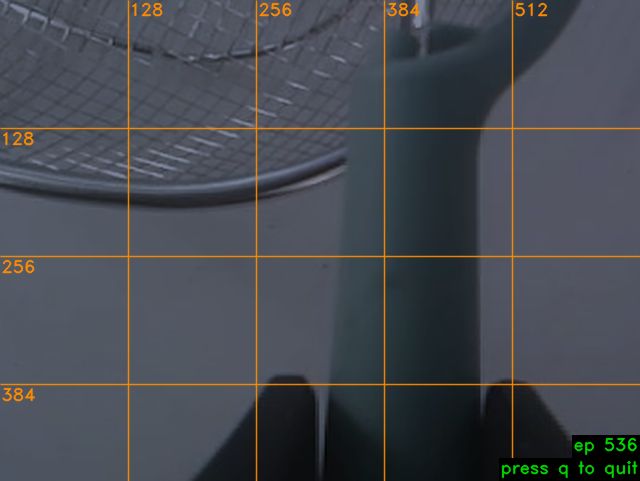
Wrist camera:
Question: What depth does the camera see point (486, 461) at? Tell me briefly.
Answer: Looks like 9.6 centimetres.

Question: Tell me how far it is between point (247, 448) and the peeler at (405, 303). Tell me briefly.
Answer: approx 2.5 centimetres

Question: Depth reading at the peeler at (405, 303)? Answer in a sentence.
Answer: The peeler at (405, 303) sits about 10.8 centimetres away.

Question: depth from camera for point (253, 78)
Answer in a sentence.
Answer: I'd estimate 27.8 centimetres.

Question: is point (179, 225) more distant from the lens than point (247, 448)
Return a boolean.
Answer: True

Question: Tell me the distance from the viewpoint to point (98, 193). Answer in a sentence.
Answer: The depth is 23.3 centimetres.

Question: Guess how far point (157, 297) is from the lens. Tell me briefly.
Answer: 28.6 centimetres or so.

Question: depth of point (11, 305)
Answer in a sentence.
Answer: It's about 29.4 centimetres away.

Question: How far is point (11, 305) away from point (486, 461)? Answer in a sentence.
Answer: It's about 22.8 centimetres.

